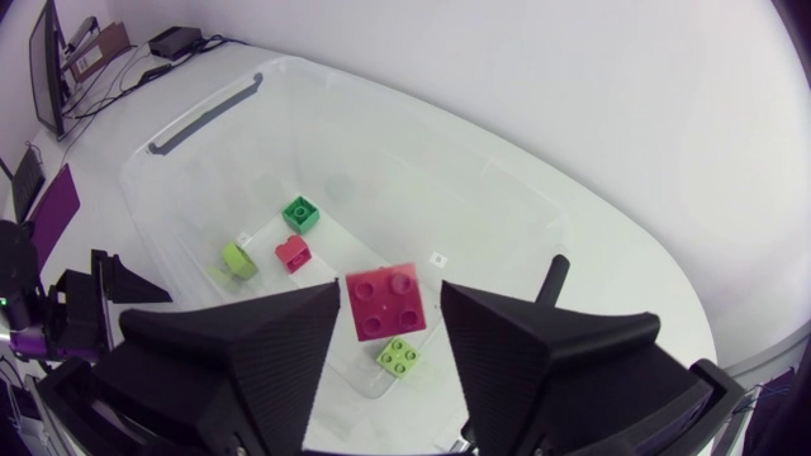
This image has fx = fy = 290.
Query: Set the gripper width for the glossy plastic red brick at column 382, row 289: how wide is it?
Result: Around 2.8 cm, I'd say.
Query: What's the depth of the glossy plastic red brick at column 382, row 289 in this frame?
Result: The depth is 11.7 cm.
